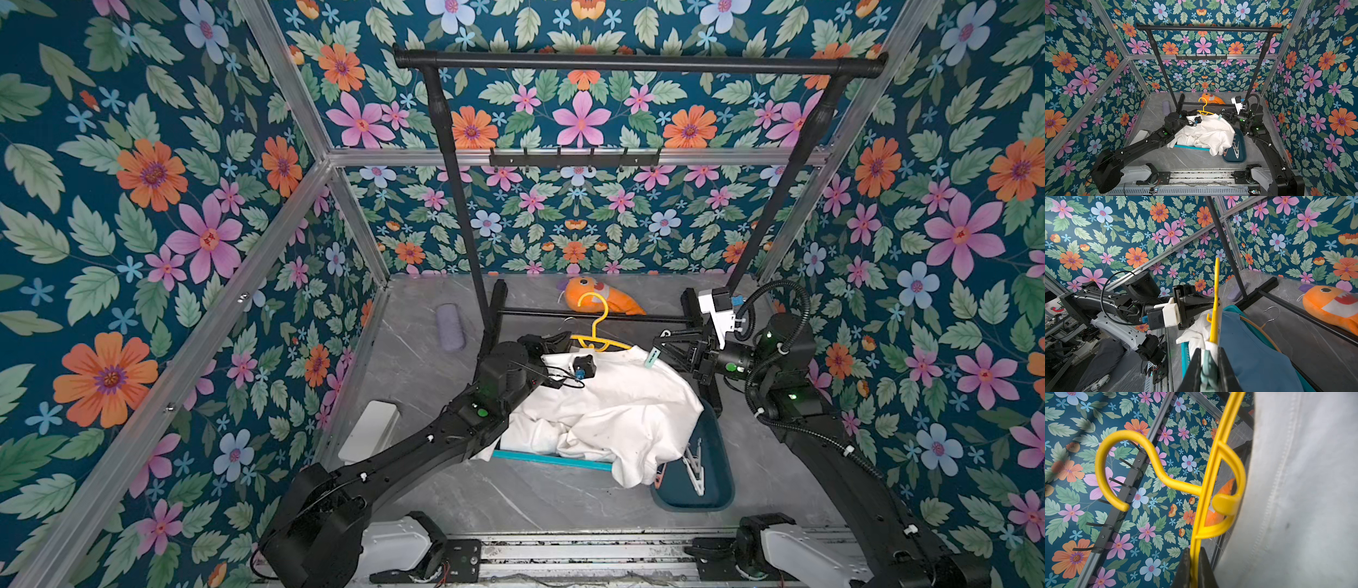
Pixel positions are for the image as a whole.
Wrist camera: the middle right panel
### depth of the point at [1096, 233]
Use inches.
21.8

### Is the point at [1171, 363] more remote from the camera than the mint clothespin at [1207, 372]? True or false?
true

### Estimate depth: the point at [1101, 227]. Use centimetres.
55.5

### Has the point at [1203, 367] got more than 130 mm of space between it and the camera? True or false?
false

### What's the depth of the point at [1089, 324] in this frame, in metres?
0.405

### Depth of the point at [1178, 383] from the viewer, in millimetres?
435

